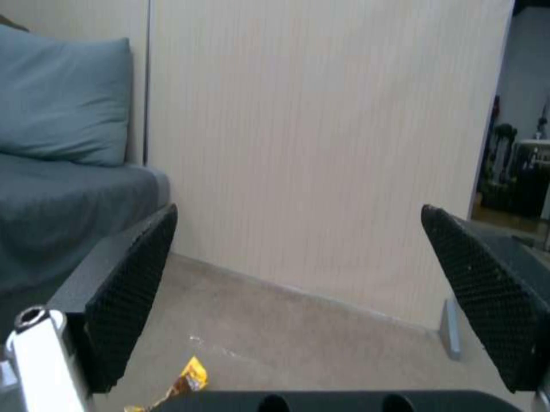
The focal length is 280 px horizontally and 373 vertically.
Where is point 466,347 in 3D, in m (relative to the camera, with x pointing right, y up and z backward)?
(0.694, -0.386, -1.022)

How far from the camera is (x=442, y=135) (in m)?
0.952

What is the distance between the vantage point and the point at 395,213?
3.391ft

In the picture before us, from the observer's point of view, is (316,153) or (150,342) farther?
(316,153)

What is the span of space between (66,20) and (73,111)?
0.412m

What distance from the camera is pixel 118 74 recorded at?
3.790ft

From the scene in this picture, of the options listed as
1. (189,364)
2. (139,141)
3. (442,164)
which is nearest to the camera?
(189,364)

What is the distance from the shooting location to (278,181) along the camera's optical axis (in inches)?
44.22

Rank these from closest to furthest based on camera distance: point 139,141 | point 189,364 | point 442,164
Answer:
point 189,364 → point 442,164 → point 139,141

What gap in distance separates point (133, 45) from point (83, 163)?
428 mm

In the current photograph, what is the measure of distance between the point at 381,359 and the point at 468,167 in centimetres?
56.6

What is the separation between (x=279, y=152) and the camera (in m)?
1.104

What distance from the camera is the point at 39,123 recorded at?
102.4cm

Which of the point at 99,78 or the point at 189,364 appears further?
the point at 99,78

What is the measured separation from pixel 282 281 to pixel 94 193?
0.720m

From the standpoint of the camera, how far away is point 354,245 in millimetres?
1091

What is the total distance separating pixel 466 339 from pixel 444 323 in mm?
136

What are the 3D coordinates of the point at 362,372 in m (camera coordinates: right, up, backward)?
(0.252, -0.364, -0.819)

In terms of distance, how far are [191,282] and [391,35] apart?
0.988 meters

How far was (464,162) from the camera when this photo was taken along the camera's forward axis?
94.8cm

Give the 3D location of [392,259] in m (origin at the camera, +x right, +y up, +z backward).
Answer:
(0.440, -0.149, -1.064)

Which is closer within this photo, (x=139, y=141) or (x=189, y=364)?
(x=189, y=364)

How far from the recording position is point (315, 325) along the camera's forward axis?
987mm
